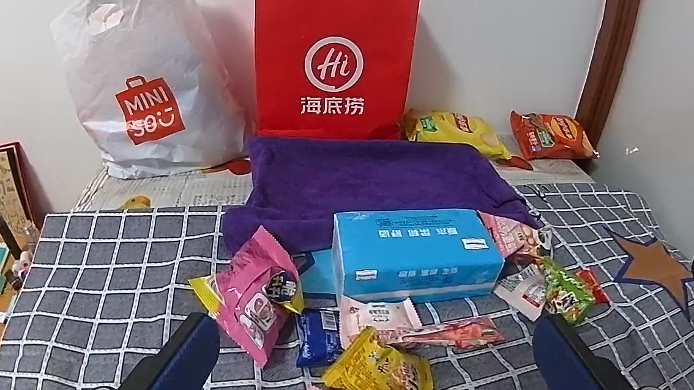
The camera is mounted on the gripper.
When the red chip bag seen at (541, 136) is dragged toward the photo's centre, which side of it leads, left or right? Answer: Left.
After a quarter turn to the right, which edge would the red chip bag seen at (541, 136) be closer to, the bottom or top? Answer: Bottom.
